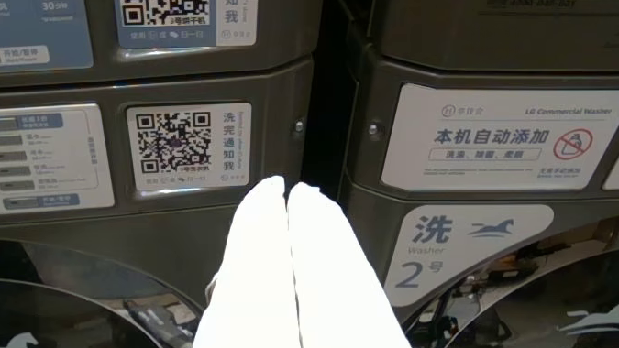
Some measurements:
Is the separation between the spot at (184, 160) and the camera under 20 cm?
nope
